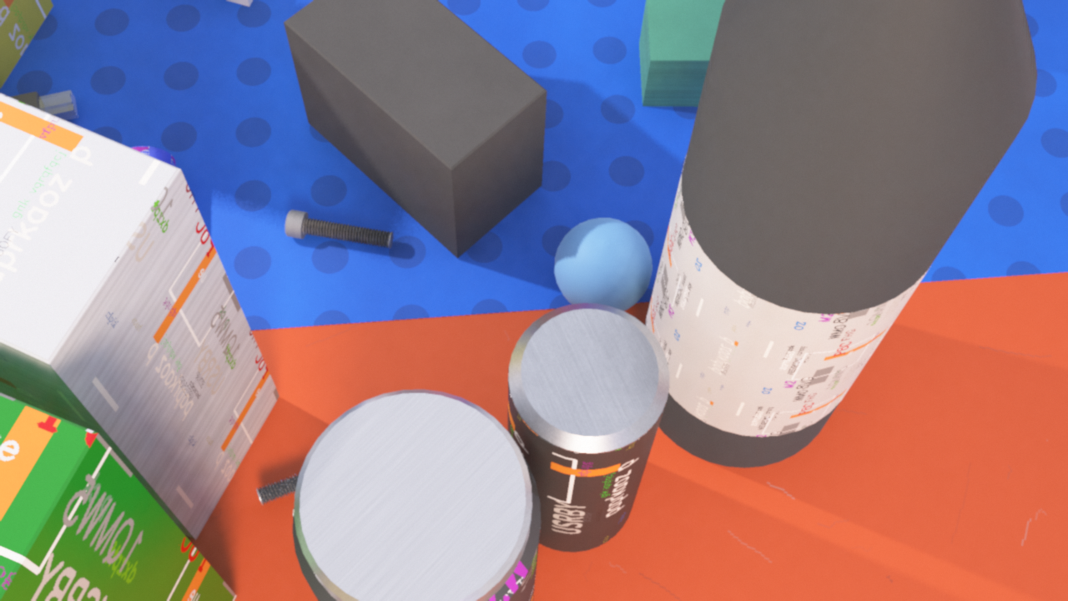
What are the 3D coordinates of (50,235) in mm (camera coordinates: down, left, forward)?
(-19, 140, 370)

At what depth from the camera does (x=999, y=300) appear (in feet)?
1.898

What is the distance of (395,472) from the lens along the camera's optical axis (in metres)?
0.385

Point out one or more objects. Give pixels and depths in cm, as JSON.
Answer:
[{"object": "jar", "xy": [417, 505], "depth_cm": 38.0}, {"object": "block", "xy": [677, 50], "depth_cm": 58.8}]

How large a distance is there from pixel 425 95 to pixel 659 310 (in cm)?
13.5

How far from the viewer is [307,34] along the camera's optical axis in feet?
1.762

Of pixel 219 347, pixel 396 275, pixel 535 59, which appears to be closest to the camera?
pixel 219 347

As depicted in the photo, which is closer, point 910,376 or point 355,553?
point 355,553

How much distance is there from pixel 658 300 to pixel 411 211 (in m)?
0.150

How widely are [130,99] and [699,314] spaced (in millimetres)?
323

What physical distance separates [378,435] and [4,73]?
341 mm

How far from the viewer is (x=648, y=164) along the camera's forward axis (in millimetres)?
605

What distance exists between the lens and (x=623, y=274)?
1.763 ft

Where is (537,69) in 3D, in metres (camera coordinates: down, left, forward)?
(-0.114, -0.002, 0.627)

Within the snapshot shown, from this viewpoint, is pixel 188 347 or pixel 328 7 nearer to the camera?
pixel 188 347

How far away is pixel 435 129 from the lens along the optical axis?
0.518 meters

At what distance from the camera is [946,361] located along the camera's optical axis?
1.853 feet

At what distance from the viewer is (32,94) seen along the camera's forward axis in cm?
60.0
